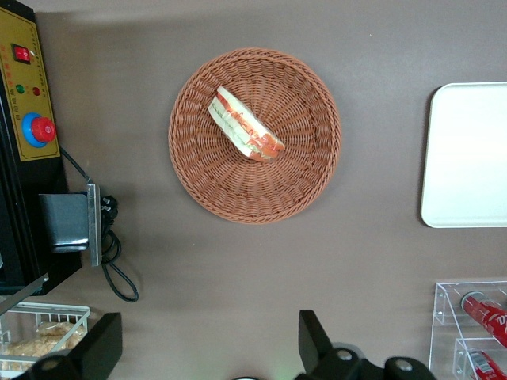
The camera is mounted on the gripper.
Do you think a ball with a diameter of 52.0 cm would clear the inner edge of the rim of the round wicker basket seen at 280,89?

No

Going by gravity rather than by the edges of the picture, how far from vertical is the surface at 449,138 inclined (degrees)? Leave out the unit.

90

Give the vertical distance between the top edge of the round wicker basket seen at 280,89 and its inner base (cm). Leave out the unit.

4.4

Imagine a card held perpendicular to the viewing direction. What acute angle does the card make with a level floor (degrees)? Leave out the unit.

12

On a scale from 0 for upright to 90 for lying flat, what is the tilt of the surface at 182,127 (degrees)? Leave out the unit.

35

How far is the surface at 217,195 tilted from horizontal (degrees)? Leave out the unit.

51

